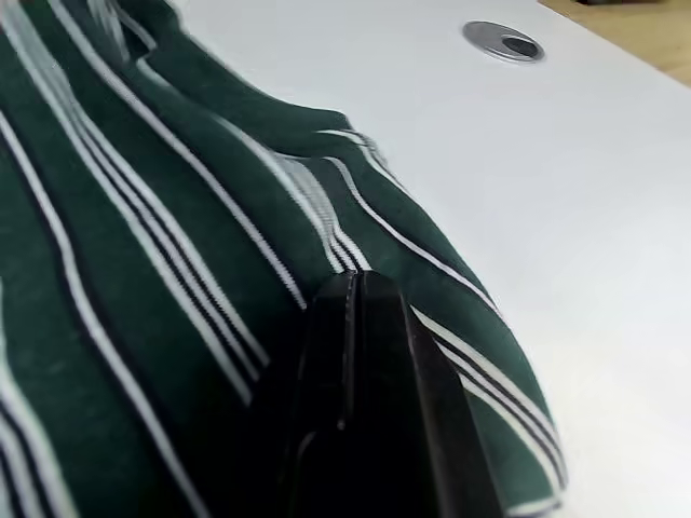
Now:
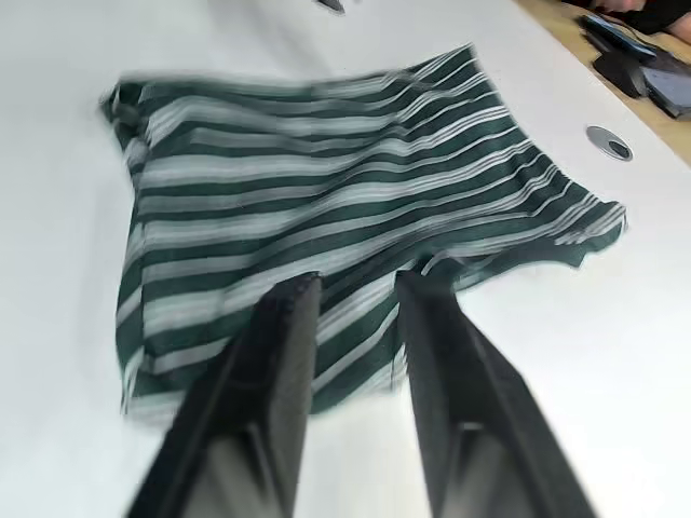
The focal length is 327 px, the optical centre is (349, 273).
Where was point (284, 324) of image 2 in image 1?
on the gripper
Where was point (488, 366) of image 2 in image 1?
on the gripper
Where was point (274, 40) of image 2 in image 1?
out of view
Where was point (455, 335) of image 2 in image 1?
on the gripper
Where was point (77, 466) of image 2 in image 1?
out of view
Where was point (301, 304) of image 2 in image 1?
on the gripper
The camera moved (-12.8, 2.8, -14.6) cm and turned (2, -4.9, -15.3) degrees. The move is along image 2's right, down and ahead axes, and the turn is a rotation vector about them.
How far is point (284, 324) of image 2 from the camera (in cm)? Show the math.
In image 1: it moves with the camera, so can't triangulate
Estimated depth ~ 6.9 cm
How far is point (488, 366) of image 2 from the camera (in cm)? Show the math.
In image 1: it moves with the camera, so can't triangulate
Estimated depth ~ 6.4 cm
